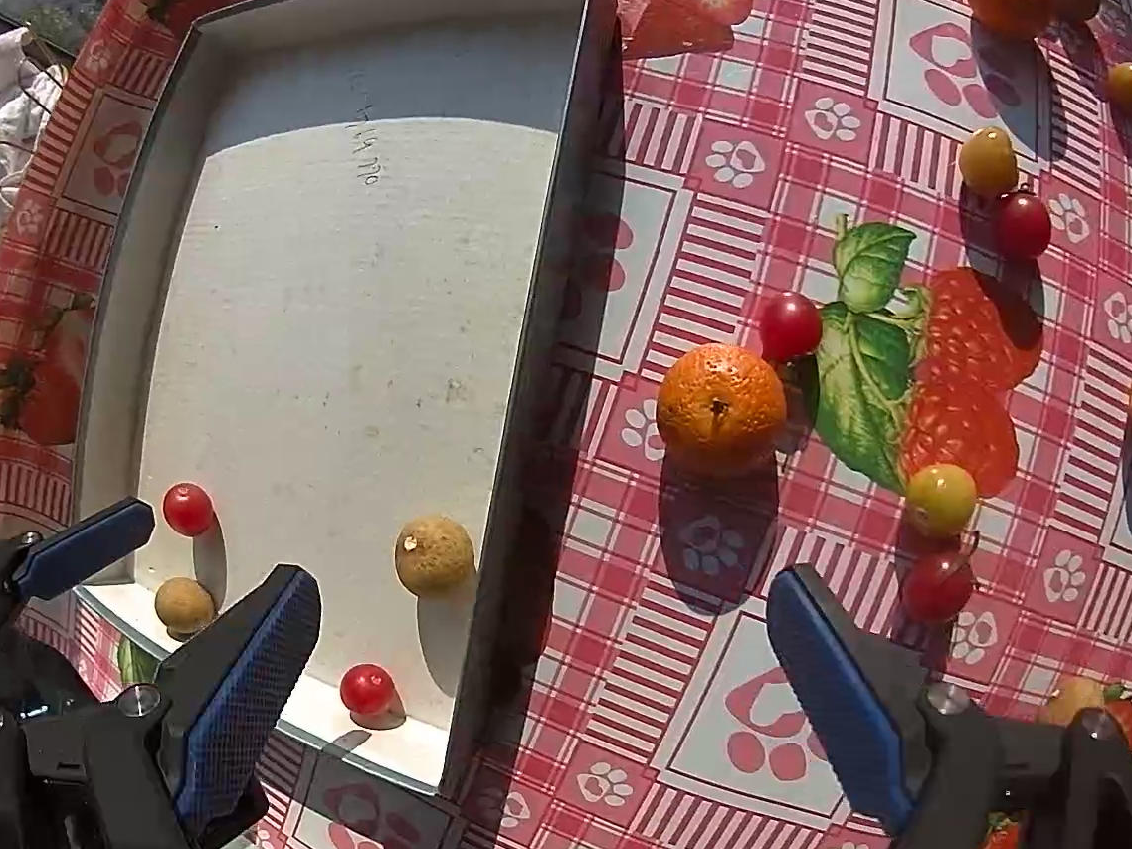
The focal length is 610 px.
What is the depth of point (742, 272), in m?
0.183
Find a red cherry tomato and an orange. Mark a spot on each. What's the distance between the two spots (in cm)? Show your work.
Red cherry tomato: at (791, 322), depth ≈ 16.3 cm
Orange: at (718, 403), depth ≈ 15.2 cm
Offset across the image ≈ 3.5 cm
Depth offset = 16.3 - 15.2 = 1.1 cm
Total distance = √(offset across the image² + depth offset²) = √(3.5² + 1.1²) = 3.7 cm
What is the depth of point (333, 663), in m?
0.212
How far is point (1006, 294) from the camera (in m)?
0.157
